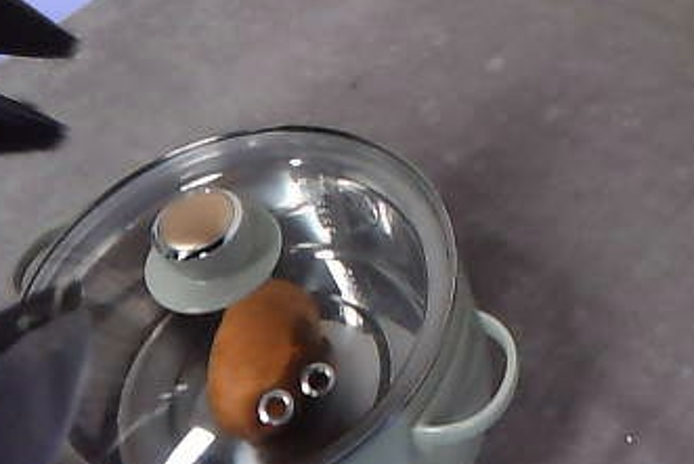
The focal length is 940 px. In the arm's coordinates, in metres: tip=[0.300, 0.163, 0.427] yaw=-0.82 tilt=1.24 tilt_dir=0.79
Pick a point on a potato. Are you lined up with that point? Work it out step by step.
Potato: pixel (263, 357)
Spot straight below the gripper: below the image
Offset right in the image ≈ -0.116 m
Offset up in the image ≈ 0.215 m
Image right, in the arm's axes = (cos(yaw), sin(yaw)) = (cos(-0.82), sin(-0.82)) = (0.682, -0.731)
Image up, in the arm's axes = (-sin(yaw), cos(yaw)) = (0.731, 0.682)
Move = offset right × image right + offset up × image up = -0.116 × (0.682, -0.731) + 0.215 × (0.731, 0.682) = (0.078, 0.231) m
Goal = tip + move = (0.300, 0.163) + (0.078, 0.231) = (0.378, 0.394) m
Length of the move = √(0.078² + 0.231²) = 0.244 m
Lined up (within 0.02 m)? 0.244 ≥ 0.02, so no
